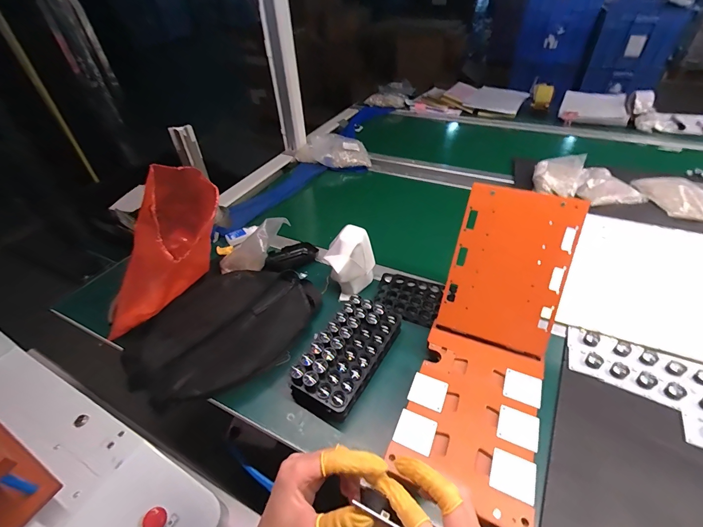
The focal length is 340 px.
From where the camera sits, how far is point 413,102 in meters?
1.465

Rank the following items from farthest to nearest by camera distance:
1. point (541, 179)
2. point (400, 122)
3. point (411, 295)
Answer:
point (400, 122) → point (541, 179) → point (411, 295)

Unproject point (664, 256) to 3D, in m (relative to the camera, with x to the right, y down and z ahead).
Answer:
(0.651, -0.015, 0.699)

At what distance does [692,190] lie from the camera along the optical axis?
0.814 m

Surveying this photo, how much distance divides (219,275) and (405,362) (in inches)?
14.97

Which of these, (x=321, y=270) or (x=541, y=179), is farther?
(x=541, y=179)

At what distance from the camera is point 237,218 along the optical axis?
867 mm

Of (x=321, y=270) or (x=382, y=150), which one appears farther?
(x=382, y=150)

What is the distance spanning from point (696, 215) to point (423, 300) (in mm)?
682

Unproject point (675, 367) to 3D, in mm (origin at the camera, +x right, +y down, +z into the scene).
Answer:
(480, 154, 498)

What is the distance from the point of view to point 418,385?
48.1 centimetres

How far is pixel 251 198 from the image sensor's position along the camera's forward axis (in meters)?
0.975

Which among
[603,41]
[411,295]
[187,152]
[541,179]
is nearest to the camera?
[411,295]

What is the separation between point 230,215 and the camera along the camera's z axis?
852mm

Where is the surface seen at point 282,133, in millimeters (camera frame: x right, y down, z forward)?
(-239, -453, 1171)

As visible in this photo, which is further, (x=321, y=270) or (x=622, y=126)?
(x=622, y=126)

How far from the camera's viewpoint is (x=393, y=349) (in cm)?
57.4

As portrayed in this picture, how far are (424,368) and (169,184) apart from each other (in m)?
0.513

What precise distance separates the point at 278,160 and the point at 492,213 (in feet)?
2.670

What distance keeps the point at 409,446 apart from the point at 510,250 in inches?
12.35

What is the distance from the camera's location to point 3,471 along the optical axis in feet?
1.149

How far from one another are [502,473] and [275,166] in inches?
39.66

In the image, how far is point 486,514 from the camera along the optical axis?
367 millimetres
